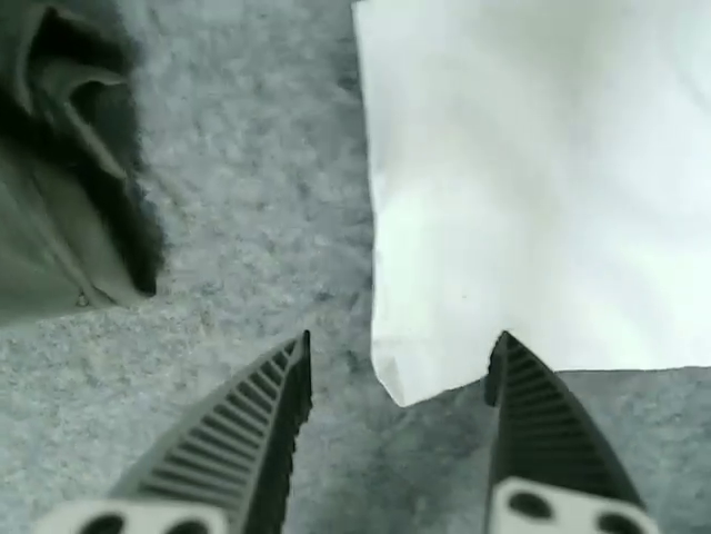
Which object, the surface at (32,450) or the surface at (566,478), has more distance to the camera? It's the surface at (32,450).
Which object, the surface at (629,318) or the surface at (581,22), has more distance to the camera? It's the surface at (629,318).
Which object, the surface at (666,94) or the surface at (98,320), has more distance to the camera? It's the surface at (98,320).
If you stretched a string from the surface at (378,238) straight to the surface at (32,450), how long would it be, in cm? That's roughly 16.5cm.
